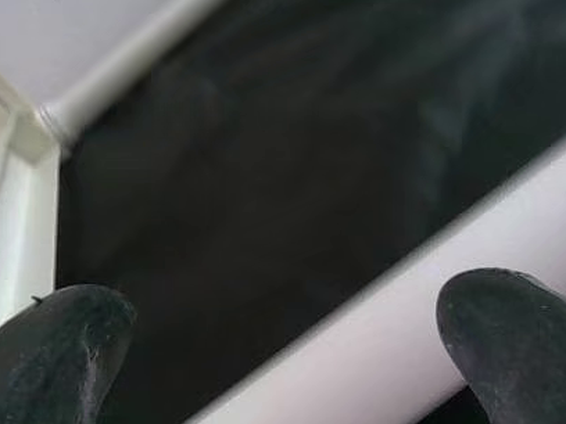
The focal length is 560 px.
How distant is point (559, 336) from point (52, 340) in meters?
0.065

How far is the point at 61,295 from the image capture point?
0.084 meters

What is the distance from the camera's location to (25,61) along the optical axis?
612 millimetres

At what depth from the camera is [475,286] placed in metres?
0.094

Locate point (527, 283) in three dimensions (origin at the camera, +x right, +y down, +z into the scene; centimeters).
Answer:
(3.7, 1.1, 8.7)

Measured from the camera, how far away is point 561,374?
0.230 feet

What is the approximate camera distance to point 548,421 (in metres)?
0.072

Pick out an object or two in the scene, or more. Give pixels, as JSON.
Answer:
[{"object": "tube", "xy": [393, 342]}]

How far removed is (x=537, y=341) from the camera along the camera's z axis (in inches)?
2.95

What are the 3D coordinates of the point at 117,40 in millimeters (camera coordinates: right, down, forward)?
(-193, -199, 652)

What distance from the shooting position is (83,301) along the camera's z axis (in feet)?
0.271

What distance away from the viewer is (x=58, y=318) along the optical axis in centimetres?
7.6

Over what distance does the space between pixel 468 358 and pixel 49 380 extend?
0.210 ft
